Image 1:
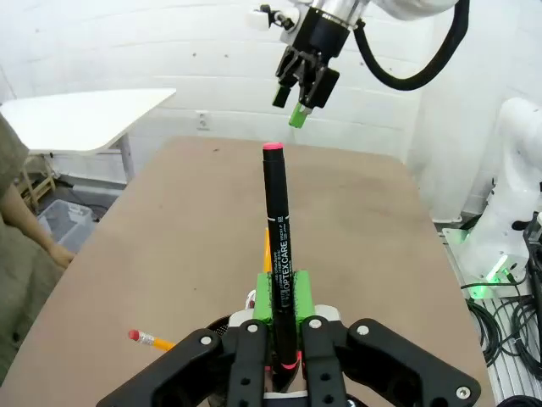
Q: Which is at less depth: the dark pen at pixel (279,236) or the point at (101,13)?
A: the dark pen at pixel (279,236)
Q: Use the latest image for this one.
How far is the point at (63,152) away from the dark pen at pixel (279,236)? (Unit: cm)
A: roughly 82 centimetres
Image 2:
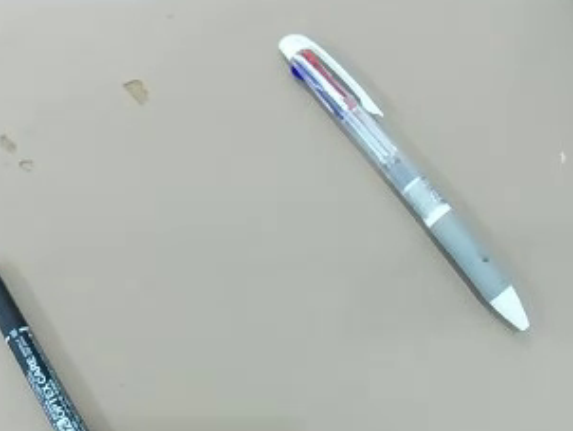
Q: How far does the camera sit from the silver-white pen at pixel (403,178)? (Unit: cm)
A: roughly 25 centimetres
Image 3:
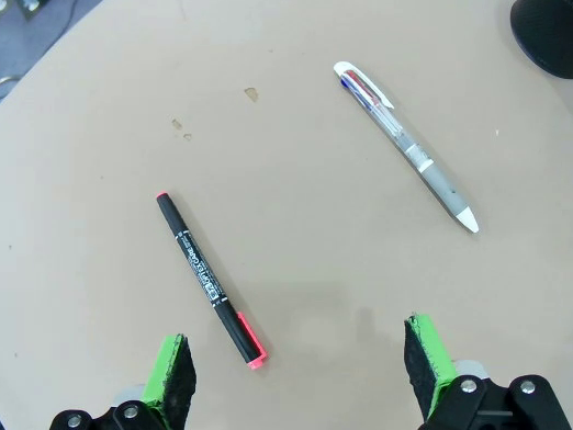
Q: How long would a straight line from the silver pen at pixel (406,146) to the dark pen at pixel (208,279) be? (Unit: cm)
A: roughly 15 centimetres
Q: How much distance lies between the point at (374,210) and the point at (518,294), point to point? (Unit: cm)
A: roughly 11 centimetres
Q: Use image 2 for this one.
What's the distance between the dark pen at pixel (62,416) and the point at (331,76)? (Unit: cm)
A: roughly 16 centimetres
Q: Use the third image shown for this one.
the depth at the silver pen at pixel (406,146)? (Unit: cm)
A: roughly 24 centimetres
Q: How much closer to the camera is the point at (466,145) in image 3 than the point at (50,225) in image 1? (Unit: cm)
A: 127 centimetres
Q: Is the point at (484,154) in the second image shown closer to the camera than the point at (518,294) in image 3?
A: no
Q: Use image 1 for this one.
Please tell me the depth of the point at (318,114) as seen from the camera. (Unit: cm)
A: roughly 155 centimetres
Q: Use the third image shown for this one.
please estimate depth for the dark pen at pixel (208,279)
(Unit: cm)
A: roughly 25 centimetres
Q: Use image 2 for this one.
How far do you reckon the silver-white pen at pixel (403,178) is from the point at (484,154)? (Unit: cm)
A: roughly 4 centimetres
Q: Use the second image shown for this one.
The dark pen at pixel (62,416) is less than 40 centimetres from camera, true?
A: yes
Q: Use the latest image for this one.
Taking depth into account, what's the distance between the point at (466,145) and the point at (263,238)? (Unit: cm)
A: roughly 15 centimetres
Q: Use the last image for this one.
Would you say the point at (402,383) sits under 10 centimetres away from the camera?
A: no
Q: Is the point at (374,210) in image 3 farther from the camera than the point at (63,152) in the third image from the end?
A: no
